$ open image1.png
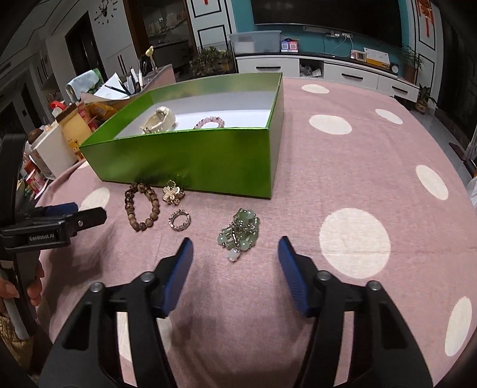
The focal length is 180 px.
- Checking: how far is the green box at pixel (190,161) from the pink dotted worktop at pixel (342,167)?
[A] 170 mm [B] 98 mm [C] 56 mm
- A
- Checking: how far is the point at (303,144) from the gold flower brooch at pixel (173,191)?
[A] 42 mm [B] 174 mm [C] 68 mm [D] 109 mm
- B
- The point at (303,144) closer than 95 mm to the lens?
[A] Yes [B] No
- B
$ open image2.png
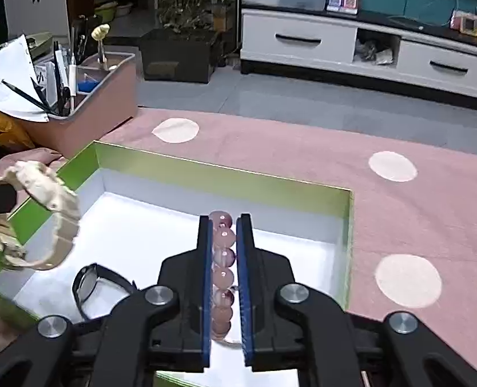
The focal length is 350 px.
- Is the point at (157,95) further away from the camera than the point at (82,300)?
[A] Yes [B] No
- A
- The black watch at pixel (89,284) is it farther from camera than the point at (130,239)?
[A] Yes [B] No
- B
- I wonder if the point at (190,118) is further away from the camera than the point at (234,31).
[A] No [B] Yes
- A
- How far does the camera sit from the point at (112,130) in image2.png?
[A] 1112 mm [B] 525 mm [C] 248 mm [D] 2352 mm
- B
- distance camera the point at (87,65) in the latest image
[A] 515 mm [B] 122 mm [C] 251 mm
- A
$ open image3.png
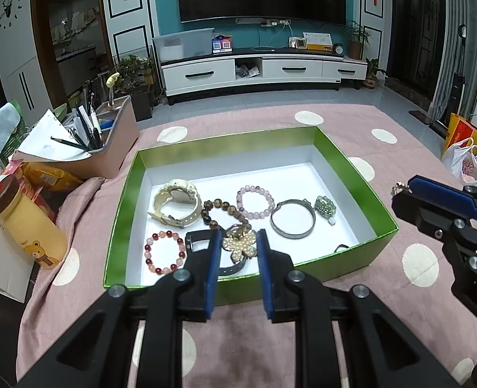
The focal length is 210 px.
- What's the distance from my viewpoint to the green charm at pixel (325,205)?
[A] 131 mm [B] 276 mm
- B
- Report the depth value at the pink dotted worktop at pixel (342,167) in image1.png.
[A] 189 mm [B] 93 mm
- A
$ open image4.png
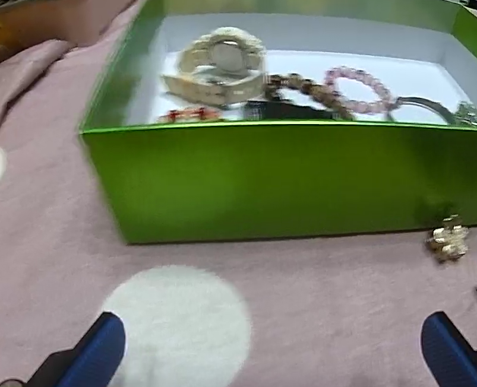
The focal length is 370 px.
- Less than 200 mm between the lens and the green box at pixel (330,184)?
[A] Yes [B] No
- A
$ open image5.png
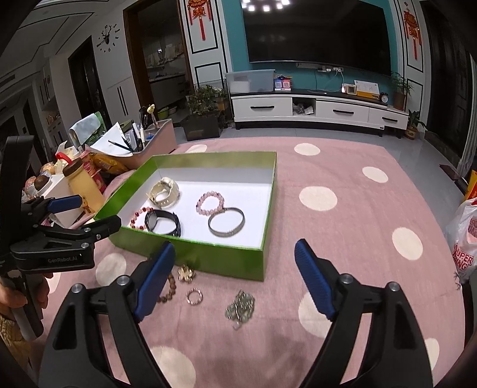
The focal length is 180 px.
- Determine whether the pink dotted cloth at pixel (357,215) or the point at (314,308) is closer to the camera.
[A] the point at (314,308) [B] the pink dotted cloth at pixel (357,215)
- A
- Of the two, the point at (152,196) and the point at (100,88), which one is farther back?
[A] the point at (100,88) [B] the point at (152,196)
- A
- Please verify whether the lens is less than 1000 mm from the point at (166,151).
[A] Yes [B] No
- A
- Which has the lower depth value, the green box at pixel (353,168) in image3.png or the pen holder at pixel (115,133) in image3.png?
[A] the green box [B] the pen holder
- A
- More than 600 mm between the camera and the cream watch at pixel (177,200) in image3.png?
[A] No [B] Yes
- A
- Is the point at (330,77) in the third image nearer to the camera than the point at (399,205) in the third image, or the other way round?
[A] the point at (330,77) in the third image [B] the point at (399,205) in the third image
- B
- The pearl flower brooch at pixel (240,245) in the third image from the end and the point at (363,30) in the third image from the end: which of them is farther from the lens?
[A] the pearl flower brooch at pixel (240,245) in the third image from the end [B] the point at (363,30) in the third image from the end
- B
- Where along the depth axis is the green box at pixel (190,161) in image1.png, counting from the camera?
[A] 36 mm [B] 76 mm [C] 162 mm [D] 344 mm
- C
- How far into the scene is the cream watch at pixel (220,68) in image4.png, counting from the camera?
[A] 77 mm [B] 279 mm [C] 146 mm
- B
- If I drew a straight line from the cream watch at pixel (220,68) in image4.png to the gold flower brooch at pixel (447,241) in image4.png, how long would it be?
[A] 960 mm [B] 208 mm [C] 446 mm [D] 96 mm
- B
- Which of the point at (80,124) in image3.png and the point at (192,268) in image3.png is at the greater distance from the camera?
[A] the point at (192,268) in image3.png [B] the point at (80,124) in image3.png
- B
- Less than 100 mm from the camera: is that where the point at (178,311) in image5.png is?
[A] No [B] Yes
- A
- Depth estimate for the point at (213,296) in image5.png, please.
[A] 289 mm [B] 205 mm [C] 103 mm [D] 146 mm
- B
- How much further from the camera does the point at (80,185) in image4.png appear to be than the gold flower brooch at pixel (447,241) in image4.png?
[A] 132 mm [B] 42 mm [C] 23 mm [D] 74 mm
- B
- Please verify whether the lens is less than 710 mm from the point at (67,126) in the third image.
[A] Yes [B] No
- A
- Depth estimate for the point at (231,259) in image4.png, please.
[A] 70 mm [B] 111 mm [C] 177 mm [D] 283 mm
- C
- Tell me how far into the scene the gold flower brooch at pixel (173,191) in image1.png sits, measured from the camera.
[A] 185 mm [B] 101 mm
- A
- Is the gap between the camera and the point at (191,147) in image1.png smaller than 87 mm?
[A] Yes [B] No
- B
